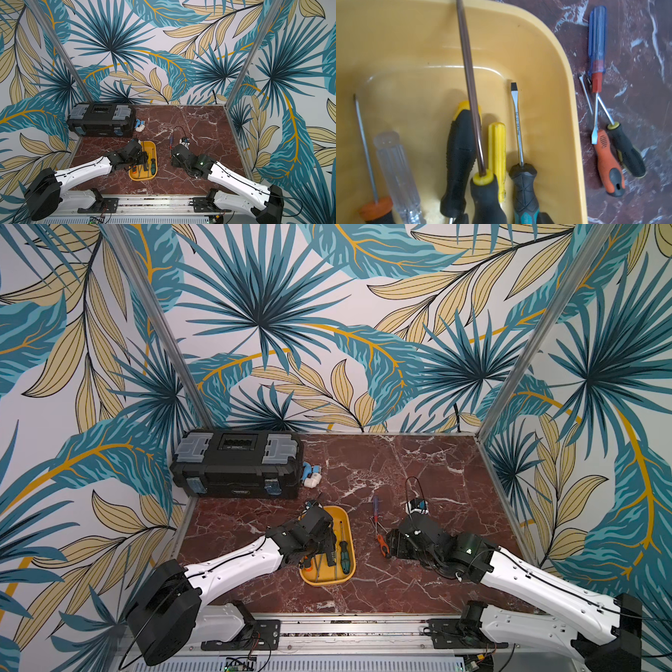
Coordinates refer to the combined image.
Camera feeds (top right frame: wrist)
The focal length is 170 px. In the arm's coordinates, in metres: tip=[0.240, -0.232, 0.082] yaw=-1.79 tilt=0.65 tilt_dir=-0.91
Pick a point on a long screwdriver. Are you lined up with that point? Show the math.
Long screwdriver: pixel (483, 180)
Spot straight below the gripper: (498, 215)
Offset right in the image ~ -0.008 m
Offset up in the image ~ 0.019 m
Image right, in the arm's axes = (cos(yaw), sin(yaw)) = (cos(-1.79), sin(-1.79)) = (-0.217, -0.976)
Image up, in the arm's axes = (-sin(yaw), cos(yaw)) = (0.976, -0.217)
Move = offset right * image right + offset up * image up = -0.008 * (-0.217, -0.976) + 0.019 * (0.976, -0.217) = (0.020, 0.004) m
New position = tip + move = (0.240, -0.232) + (0.020, 0.004) = (0.260, -0.228) m
Distance to move = sqrt(0.020**2 + 0.004**2) = 0.02040 m
Lined up (within 0.02 m)? 0.02040 >= 0.02, so no
